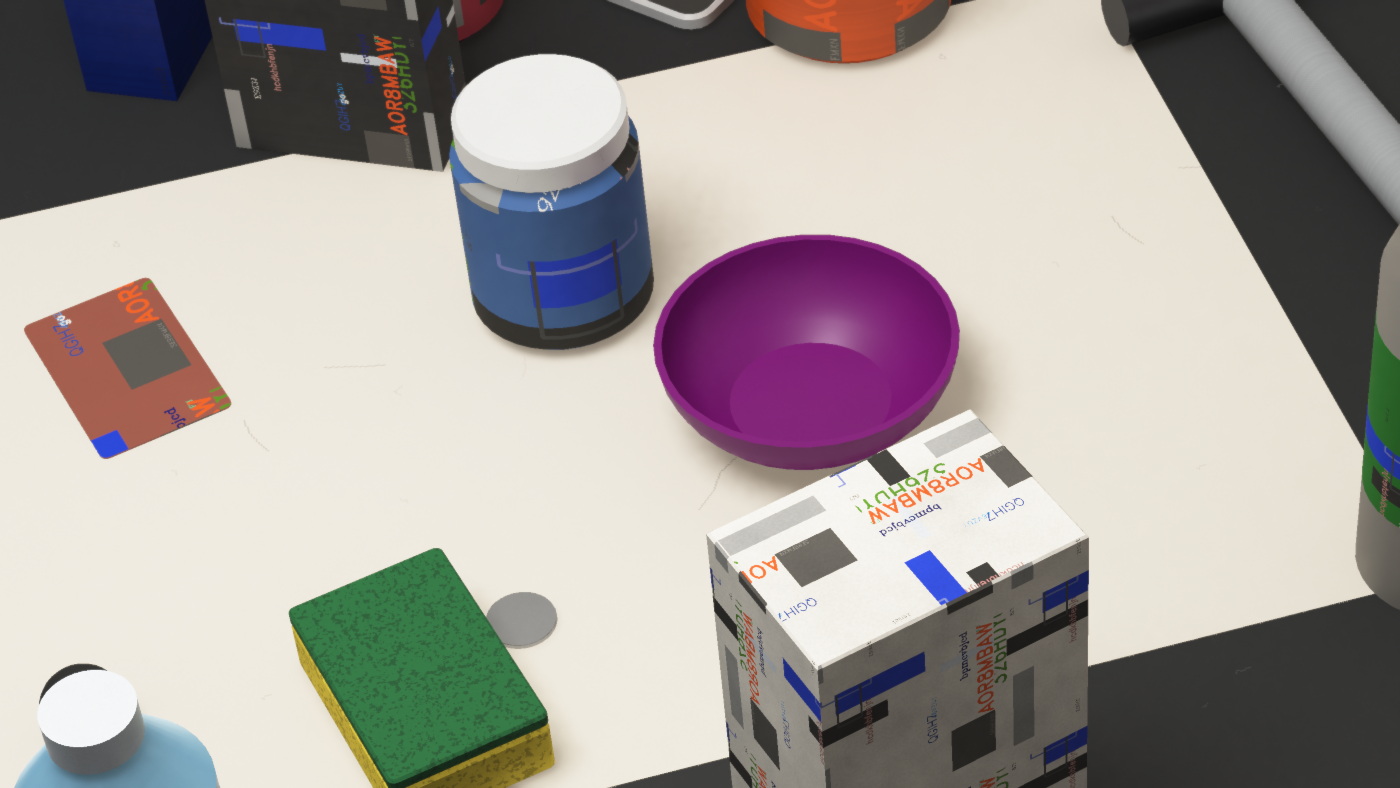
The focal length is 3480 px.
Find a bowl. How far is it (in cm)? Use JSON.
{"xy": [807, 350], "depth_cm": 131.8}
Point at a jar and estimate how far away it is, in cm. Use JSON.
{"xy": [551, 202], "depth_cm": 127.6}
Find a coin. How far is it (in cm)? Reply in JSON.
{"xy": [522, 619], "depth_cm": 123.5}
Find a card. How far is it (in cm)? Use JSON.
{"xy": [126, 368], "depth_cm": 134.3}
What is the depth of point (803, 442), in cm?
123.9
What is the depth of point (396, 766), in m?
1.156
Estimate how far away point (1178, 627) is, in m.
1.213
